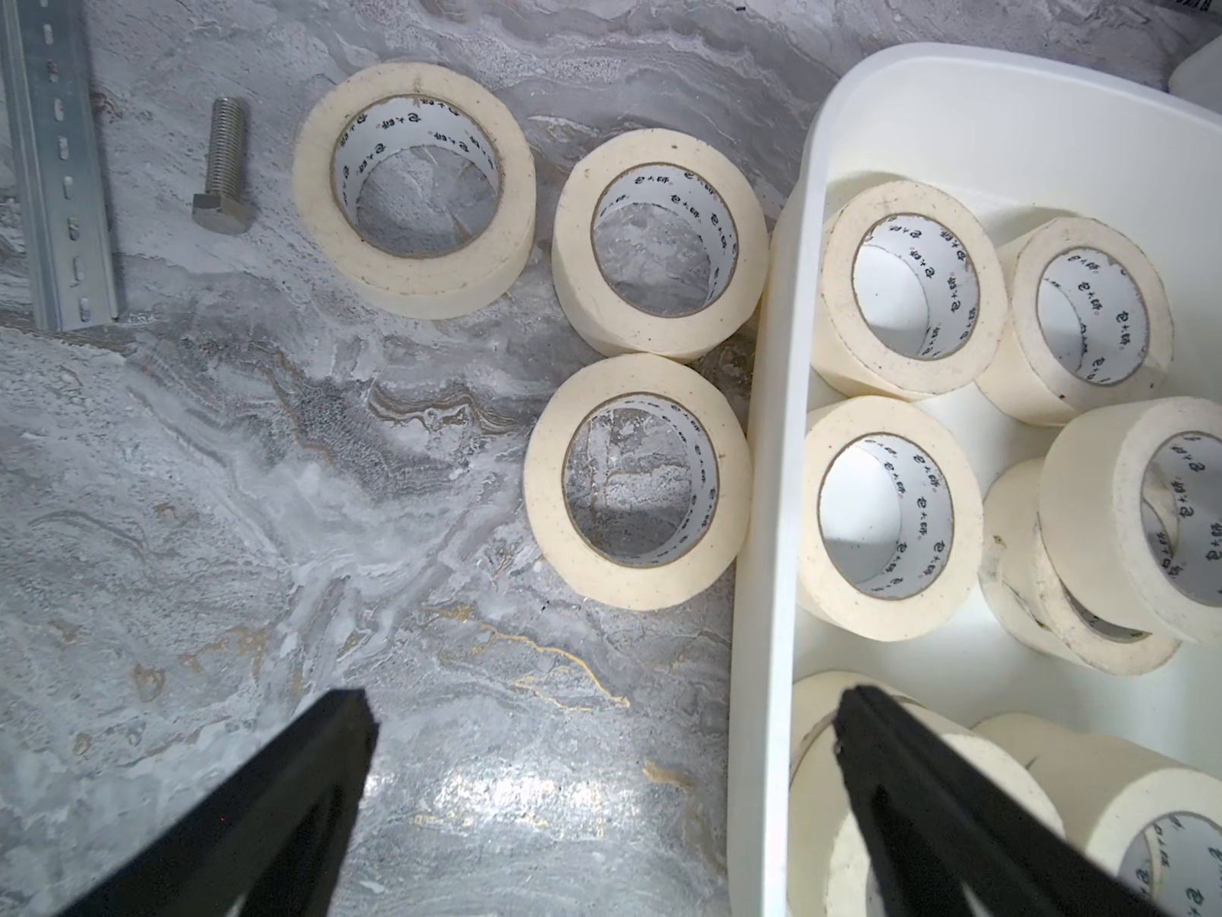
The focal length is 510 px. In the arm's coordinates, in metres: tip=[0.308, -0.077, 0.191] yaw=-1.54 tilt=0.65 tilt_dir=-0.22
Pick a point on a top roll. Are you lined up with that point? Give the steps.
Top roll: at (399, 106)
Where the gripper would land if lowered straight down: (544, 590)
Gap right in the image ≈ -0.077 m
Gap up in the image ≈ 0.227 m
Image right, in the arm's axes = (cos(yaw), sin(yaw)) = (cos(-1.54), sin(-1.54)) = (0.031, -1.000)
Image up, in the arm's axes = (-sin(yaw), cos(yaw)) = (1.000, 0.031)
Move = gap right × image right + gap up × image up = -0.077 × (0.031, -1.000) + 0.227 × (1.000, 0.031) = (0.225, 0.084) m
Target = tip + move = (0.308, -0.077) + (0.225, 0.084) = (0.533, 0.007) m
Distance to move = √(0.225² + 0.084²) = 0.240 m
Lined up (within 0.02 m)? 0.240 ≥ 0.02, so no
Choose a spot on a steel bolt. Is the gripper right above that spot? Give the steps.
Steel bolt: at (221, 212)
Where the gripper would land if lowered straight down: (544, 590)
Gap right in the image ≈ -0.159 m
Gap up in the image ≈ 0.173 m
Image right, in the arm's axes = (cos(yaw), sin(yaw)) = (cos(-1.54), sin(-1.54)) = (0.031, -1.000)
Image up, in the arm's axes = (-sin(yaw), cos(yaw)) = (1.000, 0.031)
Move = gap right × image right + gap up × image up = -0.159 × (0.031, -1.000) + 0.173 × (1.000, 0.031) = (0.168, 0.164) m
Target = tip + move = (0.308, -0.077) + (0.168, 0.164) = (0.476, 0.087) m
Distance to move = √(0.168² + 0.164²) = 0.235 m
Lined up (within 0.02 m)? 0.235 ≥ 0.02, so no
